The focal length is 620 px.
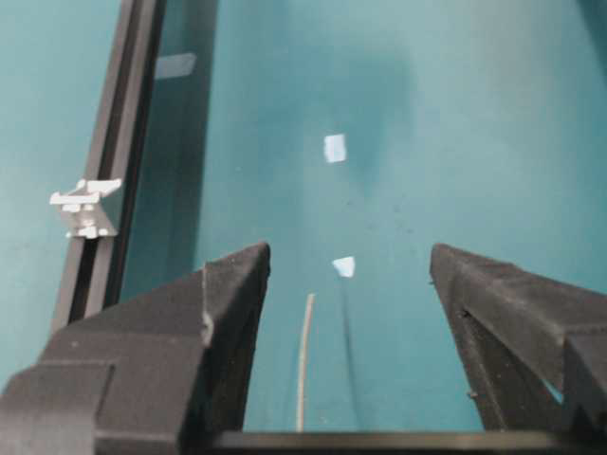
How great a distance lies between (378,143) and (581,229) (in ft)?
0.374

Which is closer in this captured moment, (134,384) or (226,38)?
(134,384)

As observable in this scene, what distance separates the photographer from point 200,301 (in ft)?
0.324

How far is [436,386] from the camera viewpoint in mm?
271

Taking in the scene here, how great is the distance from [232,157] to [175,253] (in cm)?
6.5

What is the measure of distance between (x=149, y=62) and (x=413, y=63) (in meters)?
0.156

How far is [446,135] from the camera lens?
344mm

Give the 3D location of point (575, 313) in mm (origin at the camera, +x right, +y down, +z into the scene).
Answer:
(41, 11, 91)

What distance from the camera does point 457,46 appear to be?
1.242ft

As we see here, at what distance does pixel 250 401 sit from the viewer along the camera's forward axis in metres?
0.269

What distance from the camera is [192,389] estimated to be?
0.073 meters

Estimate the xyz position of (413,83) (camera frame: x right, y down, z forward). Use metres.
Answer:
(0.067, -0.090, 0.364)

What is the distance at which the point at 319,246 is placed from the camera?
1.011 feet

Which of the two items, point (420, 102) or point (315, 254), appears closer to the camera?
point (315, 254)

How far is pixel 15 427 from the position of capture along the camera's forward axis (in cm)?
6.9

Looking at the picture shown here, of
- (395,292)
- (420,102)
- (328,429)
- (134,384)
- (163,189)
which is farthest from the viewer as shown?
(420,102)

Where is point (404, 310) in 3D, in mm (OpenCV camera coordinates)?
(49, 35, 290)

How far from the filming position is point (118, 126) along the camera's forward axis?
30.5cm

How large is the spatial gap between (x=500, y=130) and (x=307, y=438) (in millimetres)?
307

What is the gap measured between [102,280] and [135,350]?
0.615 ft

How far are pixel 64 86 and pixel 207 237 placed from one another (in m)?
0.138

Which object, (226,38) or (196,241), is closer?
(196,241)

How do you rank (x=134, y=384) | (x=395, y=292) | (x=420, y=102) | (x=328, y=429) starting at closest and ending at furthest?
(x=134, y=384), (x=328, y=429), (x=395, y=292), (x=420, y=102)
